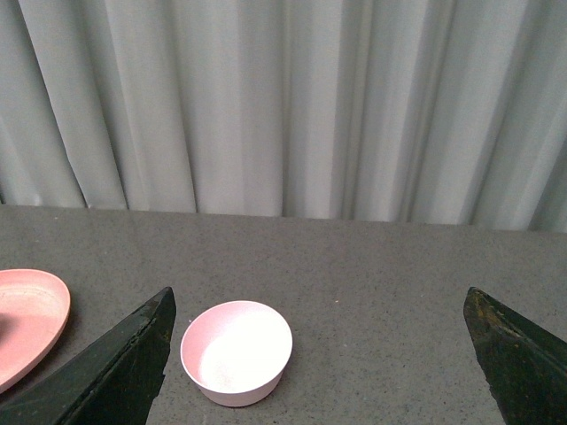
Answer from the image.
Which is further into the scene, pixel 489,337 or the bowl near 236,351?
bowl near 236,351
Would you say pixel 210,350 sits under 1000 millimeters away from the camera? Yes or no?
Yes.
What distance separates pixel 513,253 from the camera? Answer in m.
0.606
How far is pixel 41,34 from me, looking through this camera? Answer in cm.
53.6
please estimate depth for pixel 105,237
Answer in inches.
25.2
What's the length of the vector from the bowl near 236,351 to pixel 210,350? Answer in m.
0.032
